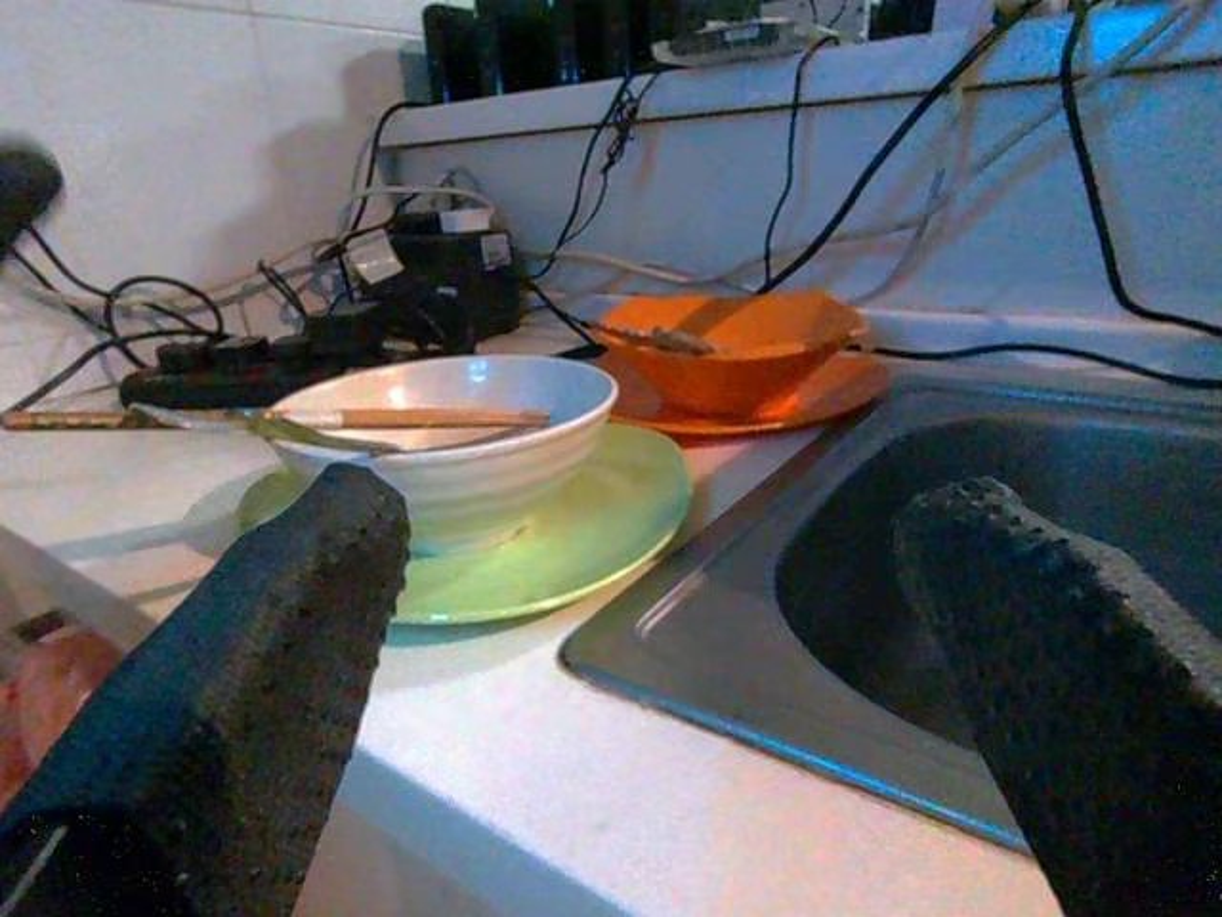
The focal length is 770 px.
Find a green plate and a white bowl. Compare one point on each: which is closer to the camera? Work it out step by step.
Green plate: at (621, 507), depth ~ 36.7 cm
White bowl: at (468, 495), depth ~ 30.4 cm
Comparison: 30.4 < 36.7
Closer to the camera: white bowl
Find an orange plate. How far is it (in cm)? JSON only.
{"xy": [850, 381], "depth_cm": 52.4}
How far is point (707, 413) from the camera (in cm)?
50.9
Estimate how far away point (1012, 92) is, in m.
0.513
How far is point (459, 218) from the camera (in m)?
0.775
